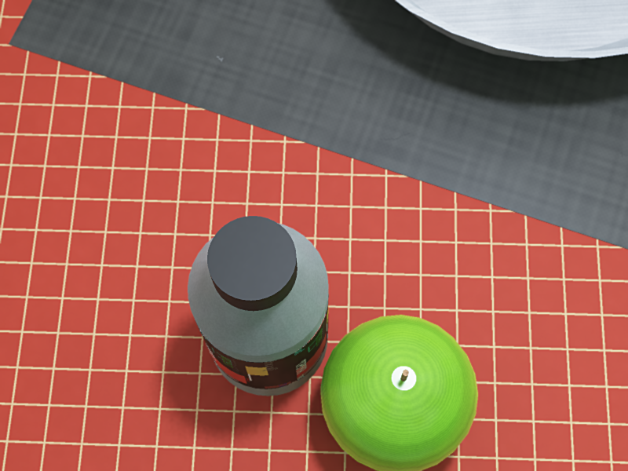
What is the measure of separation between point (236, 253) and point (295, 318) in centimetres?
3.5

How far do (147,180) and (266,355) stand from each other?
0.138 metres

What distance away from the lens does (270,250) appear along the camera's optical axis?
0.339 m

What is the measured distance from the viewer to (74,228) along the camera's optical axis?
45.8 centimetres

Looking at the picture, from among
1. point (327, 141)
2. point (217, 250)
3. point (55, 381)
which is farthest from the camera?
point (327, 141)

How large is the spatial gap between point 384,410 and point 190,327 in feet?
0.356

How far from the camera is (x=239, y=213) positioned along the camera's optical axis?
1.510ft

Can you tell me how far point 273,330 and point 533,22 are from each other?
0.226 meters

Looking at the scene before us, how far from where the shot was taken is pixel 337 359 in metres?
0.392

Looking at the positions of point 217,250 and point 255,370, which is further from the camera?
point 255,370

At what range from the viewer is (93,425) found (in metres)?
0.428

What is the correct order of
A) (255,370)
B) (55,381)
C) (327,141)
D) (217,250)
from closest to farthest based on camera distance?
(217,250) → (255,370) → (55,381) → (327,141)

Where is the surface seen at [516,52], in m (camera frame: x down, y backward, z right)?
(-0.080, -0.440, 0.089)

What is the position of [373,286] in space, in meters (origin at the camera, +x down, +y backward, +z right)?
(0.022, -0.448, 0.026)

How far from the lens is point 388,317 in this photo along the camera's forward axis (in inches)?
15.71

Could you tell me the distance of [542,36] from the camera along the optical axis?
48.5 cm

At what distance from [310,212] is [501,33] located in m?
0.129

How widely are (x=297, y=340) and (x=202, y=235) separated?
112 mm

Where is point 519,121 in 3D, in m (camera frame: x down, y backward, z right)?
(-0.054, -0.474, 0.097)

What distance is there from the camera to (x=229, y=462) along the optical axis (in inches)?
16.62

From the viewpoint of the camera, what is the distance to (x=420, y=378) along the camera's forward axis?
376 millimetres

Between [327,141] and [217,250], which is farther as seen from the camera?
[327,141]
